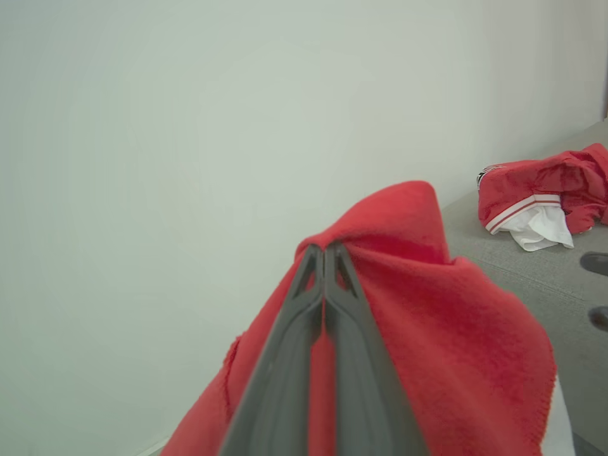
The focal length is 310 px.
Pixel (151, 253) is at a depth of 52.0cm.
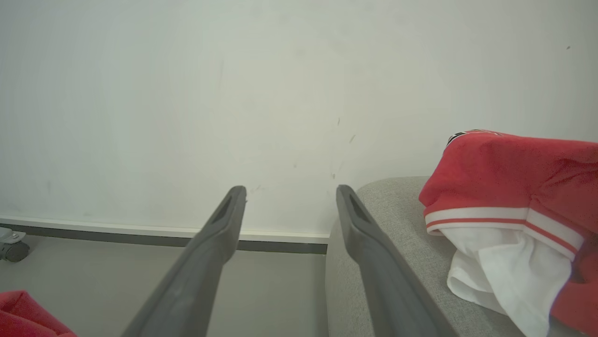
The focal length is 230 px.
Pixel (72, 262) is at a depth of 56.7cm.
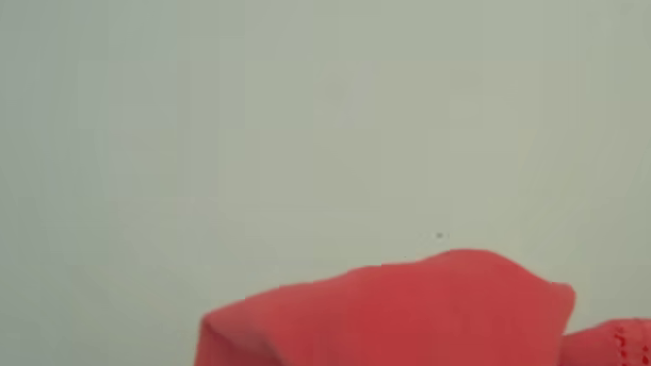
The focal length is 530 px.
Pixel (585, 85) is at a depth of 47.5cm.
